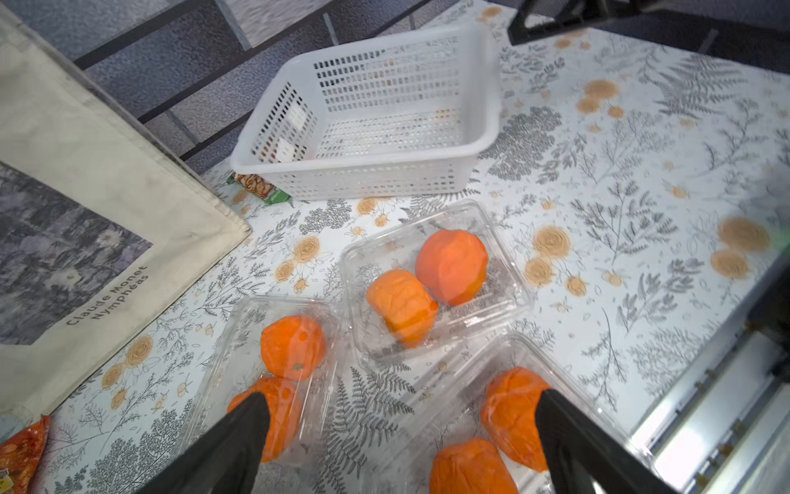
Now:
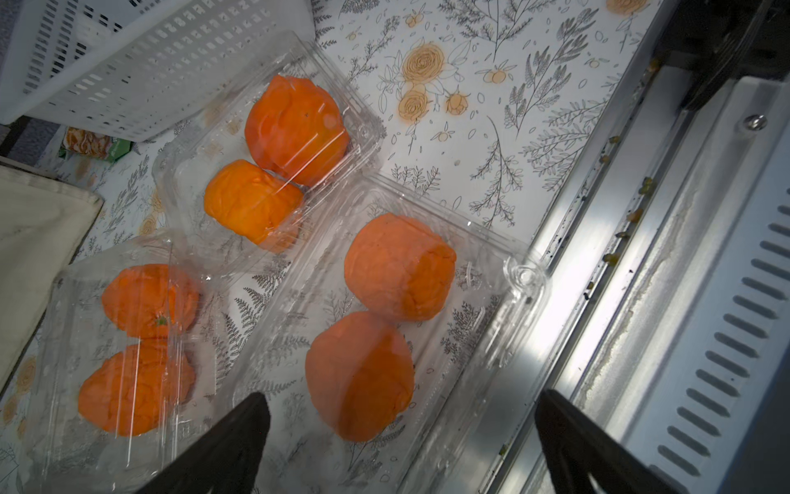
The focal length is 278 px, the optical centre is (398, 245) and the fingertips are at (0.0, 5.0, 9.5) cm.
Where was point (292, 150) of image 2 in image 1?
[458, 288]
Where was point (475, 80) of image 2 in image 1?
[595, 274]
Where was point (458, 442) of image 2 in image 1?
out of view
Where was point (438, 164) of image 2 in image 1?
[554, 329]
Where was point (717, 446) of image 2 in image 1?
out of view
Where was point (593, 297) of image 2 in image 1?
out of view
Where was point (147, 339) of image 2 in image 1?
[287, 378]
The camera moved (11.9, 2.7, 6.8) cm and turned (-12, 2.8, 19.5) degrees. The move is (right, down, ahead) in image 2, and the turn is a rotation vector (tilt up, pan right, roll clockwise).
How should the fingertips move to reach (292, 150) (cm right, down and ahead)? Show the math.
In image 1: (458, 288)
Lens distortion: small
With the camera's turn undone = (458, 288) rotated by (12, -2.8, -19.5) degrees = (445, 210)
Disparity in x = 445 - 292 = 153 px
Pixels from centre = 445 - 398 = 47 px
Depth = (focal length * move right - pixels from centre * move ahead) / disparity = (278 * 11.9 - 47 * 6.8) / 153 = (3308.2 - 319.6) / 153 = 2988.6 / 153 = 19.5 cm
Right of the camera ≈ -7.5 cm
Down from the camera ≈ -6.3 cm
From the fingertips = (right, down, depth) - fingertips = (-7.5, -6.3, 19.5) - (0.0, 5.0, 9.5) = (-7.5, -11.3, 10.0) cm
If I closed now, would that point be between the fingertips? no
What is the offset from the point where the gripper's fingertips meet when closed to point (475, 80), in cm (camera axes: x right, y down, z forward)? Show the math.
In image 1: (595, 274)
Lens distortion: small
With the camera's turn undone = (595, 274) rotated by (12, -2.8, -19.5) degrees = (569, 152)
Disparity in x = 569 - 475 = 94 px
Pixels from centre = 569 - 398 = 171 px
Depth = (focal length * move right - pixels from centre * move ahead) / disparity = (278 * 11.9 - 171 * 6.8) / 94 = (3308.2 - 1162.8) / 94 = 2145.4 / 94 = 22.8 cm
Right of the camera ≈ 6.3 cm
Down from the camera ≈ -12.7 cm
From the fingertips = (right, down, depth) - fingertips = (6.3, -12.7, 22.8) - (0.0, 5.0, 9.5) = (6.3, -17.7, 13.3) cm
If I closed now, would that point be between the fingertips? no
